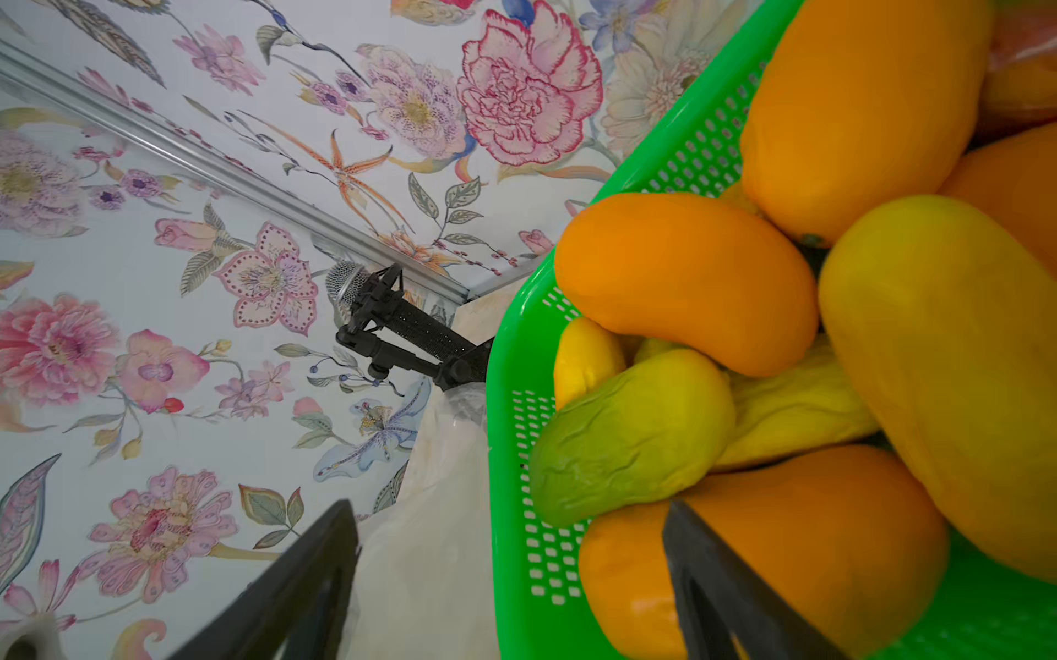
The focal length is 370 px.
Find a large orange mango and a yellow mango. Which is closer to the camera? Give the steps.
Large orange mango: at (677, 269), depth ≈ 16.9 cm
Yellow mango: at (937, 298), depth ≈ 10.9 cm
Depths: 10.9 < 16.9
Answer: yellow mango
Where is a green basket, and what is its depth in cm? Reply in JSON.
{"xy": [702, 127], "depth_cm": 21.9}
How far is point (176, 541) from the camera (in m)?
0.508
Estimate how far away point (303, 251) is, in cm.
64.3
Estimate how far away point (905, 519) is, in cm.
12.9
